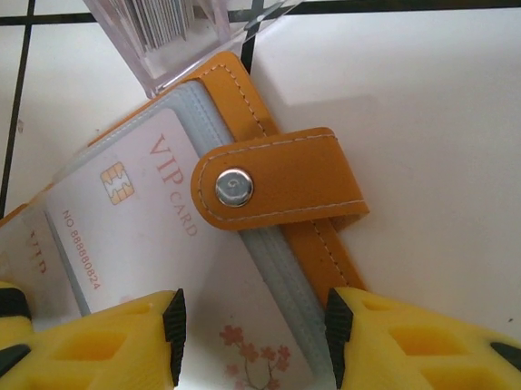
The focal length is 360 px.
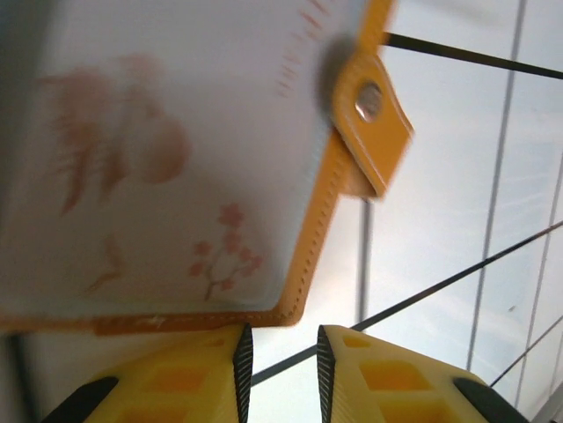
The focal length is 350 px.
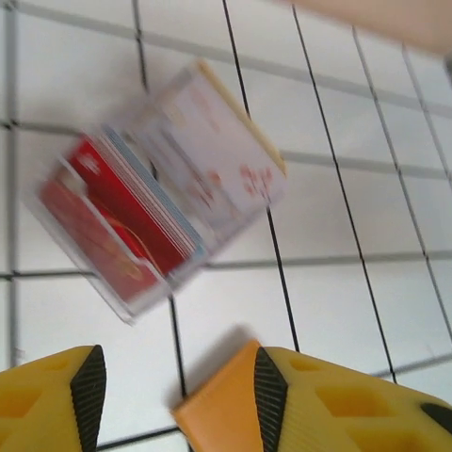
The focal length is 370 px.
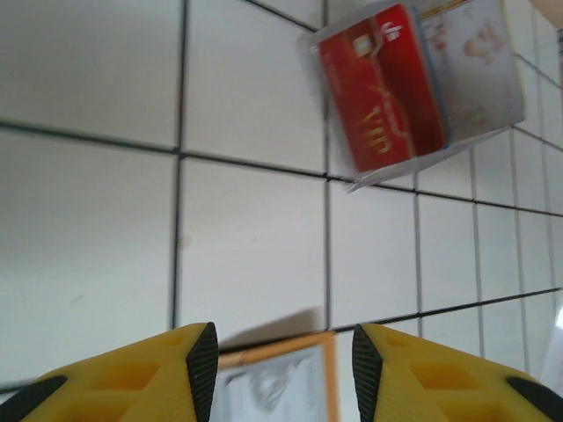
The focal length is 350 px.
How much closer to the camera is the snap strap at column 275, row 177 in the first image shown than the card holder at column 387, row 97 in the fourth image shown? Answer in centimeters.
12.7 cm.
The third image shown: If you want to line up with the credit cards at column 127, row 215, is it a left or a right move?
Left.
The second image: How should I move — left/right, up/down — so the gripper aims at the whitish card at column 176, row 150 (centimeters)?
2.4 cm left, then 5.1 cm up.
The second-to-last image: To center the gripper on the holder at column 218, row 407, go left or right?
Right.
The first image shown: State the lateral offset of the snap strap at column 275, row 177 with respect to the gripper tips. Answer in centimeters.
0.4 cm right.
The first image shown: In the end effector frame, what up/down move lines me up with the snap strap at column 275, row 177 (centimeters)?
3.3 cm up.
